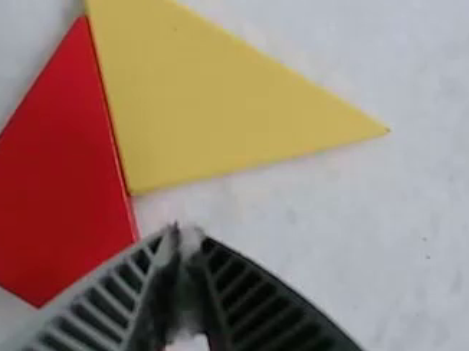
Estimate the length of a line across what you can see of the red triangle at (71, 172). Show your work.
Real size ≈ 3.7 cm
Edge pixels: (4, 128), (131, 212)
Size in pixels = sqrt((131 - 4)^2 + (212 - 128)^2) = 152 px
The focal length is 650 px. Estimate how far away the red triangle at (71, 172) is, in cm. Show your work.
Depth = focal length * real size / size in pixels = 650 * 3.7 / 152 = 15.8 cm
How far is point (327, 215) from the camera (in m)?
0.159
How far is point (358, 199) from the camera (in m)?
0.159
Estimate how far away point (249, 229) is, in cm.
15.9
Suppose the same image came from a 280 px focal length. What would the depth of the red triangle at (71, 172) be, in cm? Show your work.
Depth = focal length * real size / size in pixels = 280 * 3.7 / 152 = 6.8 cm
